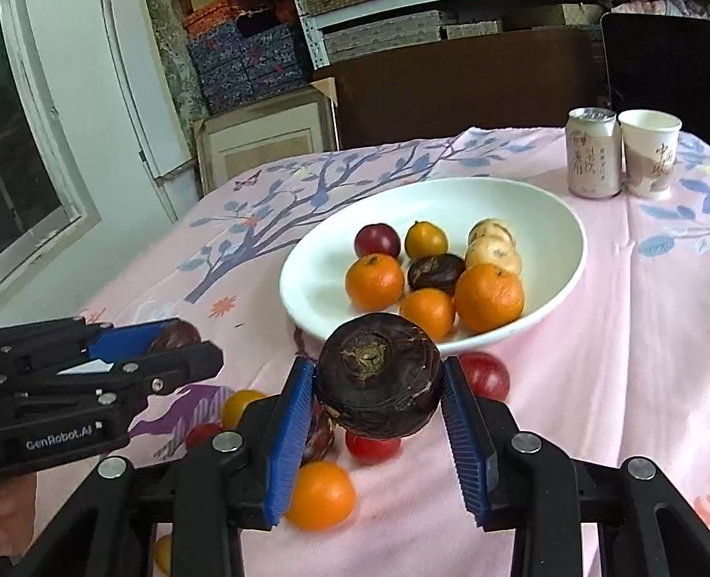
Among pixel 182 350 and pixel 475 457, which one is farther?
pixel 182 350

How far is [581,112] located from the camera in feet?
1.146

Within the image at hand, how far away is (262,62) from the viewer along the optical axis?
1.323 m

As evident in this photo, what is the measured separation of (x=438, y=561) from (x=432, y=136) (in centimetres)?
118.8

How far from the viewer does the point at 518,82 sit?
95.9cm

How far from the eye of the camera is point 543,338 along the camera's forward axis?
0.807 feet

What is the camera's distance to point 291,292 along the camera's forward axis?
0.321 m

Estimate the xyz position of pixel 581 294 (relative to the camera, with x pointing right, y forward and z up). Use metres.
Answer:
(0.170, 0.265, -0.007)

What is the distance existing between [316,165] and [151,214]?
1.053m

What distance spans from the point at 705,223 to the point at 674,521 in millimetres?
362

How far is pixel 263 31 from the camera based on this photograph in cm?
125.1

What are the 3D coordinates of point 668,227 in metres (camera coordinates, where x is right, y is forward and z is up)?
(0.289, 0.281, 0.053)

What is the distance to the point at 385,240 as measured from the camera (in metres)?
0.337

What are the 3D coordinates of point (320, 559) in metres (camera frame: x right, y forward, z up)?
(-0.020, 0.171, -0.141)

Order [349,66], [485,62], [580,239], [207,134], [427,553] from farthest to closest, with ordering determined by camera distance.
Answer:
[207,134], [349,66], [485,62], [580,239], [427,553]

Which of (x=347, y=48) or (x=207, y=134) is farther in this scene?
(x=207, y=134)

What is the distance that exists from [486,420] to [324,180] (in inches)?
22.04

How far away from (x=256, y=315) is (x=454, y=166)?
0.330 m

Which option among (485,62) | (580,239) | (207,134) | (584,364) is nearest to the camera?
(584,364)

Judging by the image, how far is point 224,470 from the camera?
70 mm

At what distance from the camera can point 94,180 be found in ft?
3.836

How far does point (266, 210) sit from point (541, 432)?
19.02 inches

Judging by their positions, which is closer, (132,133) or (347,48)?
(347,48)
